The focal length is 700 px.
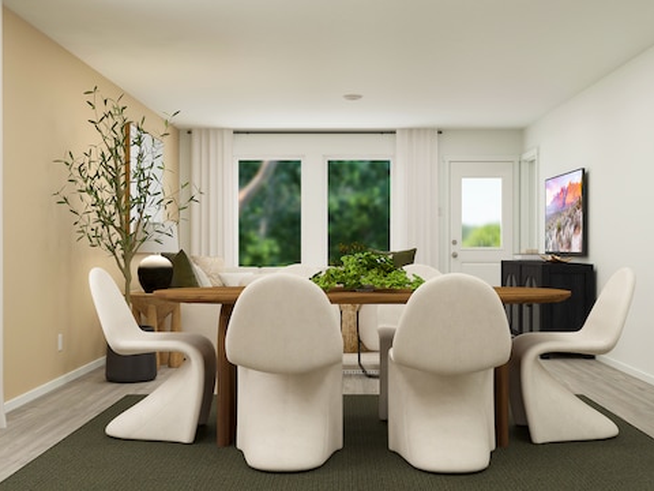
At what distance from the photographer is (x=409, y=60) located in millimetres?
5394

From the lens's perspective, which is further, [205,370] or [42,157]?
[42,157]

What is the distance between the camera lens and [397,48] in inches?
199

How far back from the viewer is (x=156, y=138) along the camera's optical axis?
7.51m

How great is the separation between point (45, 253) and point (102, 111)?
1682 mm

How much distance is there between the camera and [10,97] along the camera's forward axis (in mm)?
4324

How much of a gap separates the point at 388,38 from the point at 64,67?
237 cm

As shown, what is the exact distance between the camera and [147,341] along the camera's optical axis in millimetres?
3410

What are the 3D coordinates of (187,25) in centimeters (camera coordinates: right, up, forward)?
(-91, 144, 458)

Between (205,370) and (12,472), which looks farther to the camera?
(205,370)

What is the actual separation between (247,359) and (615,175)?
3995 millimetres

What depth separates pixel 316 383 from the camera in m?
3.04

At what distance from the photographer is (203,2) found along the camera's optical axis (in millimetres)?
4150

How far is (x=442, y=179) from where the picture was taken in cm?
859

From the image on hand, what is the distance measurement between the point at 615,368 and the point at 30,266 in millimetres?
4417

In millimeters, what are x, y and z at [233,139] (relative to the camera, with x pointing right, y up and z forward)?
(-1151, 1304, 8629)

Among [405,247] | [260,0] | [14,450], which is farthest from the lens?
[405,247]

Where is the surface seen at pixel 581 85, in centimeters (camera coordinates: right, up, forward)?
(228, 144, 621)

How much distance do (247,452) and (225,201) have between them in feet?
19.0

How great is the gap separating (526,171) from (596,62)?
316cm

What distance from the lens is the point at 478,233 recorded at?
338 inches

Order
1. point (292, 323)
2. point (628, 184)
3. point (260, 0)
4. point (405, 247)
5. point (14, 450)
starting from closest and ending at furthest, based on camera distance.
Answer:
point (292, 323) → point (14, 450) → point (260, 0) → point (628, 184) → point (405, 247)

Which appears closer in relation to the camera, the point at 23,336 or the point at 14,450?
the point at 14,450
